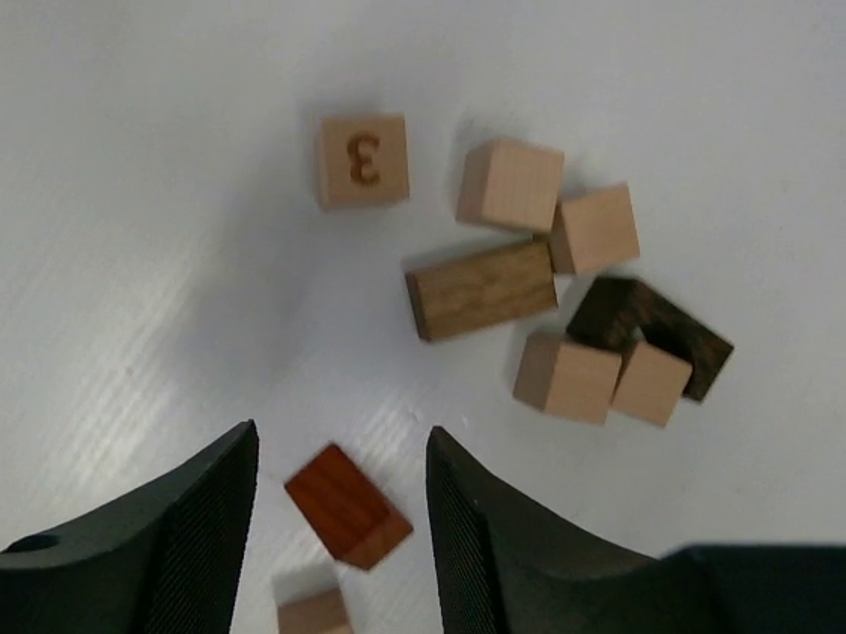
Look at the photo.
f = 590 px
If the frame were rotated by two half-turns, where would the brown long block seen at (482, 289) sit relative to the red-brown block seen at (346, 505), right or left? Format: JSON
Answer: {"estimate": "right"}
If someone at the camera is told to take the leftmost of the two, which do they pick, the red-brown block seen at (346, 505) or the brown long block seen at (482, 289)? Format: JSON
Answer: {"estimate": "the red-brown block"}
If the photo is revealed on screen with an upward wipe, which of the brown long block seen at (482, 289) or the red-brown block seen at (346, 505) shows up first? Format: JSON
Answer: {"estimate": "the red-brown block"}
